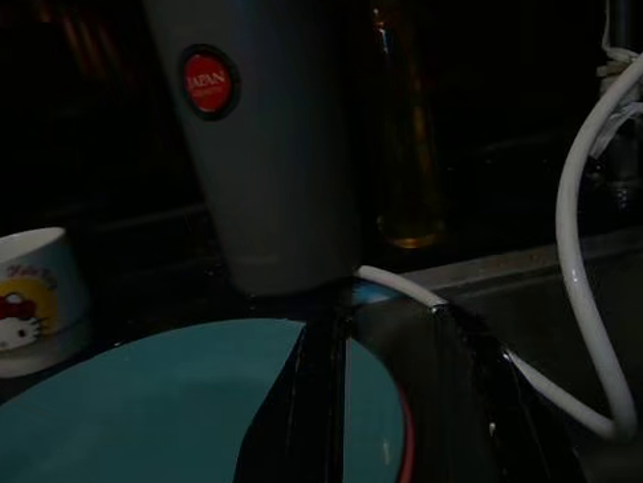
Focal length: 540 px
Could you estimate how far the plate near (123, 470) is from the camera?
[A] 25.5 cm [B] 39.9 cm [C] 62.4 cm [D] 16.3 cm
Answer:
A
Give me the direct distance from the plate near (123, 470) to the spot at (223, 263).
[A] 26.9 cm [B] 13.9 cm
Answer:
A
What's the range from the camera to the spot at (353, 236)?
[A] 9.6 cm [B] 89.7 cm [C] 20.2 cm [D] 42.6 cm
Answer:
D
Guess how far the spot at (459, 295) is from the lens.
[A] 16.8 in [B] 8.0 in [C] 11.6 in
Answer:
A
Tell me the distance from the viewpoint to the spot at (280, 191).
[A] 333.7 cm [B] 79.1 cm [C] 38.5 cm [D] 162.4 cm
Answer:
C
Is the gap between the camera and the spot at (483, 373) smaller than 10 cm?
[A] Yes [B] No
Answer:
A
